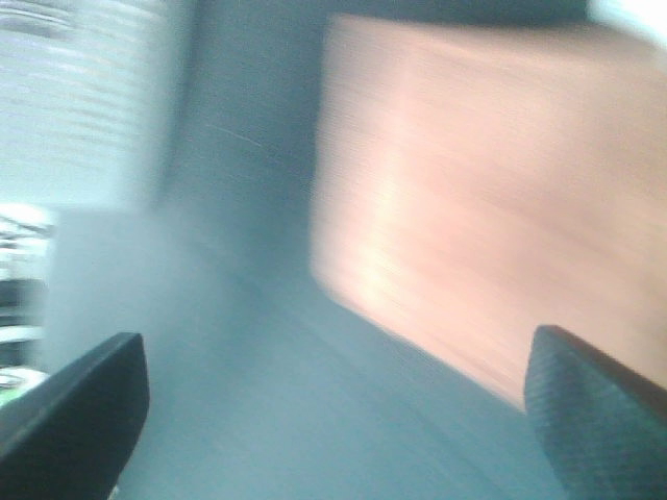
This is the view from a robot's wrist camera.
Let me know the depth of the blurred towel seen at <459, 188>. Use centimeters.
Answer: 23.3
Compared with the spot at <472, 96>, is the spot at <295, 228> farther from the camera? True or false?
Answer: True.
Compare the depth of the spot at <479, 424> and the spot at <192, 169>. Which is farther?
Answer: spot at <192, 169>
What's the range from the camera to the spot at <485, 259>? Use centimeters.
Answer: 22.2
From this vantage point, how far off is the spot at <379, 354>? Use centimeters.
Answer: 26.3
What depth would a depth sensor at the camera report for the spot at <138, 283>? Use centimeters.
Answer: 46.6
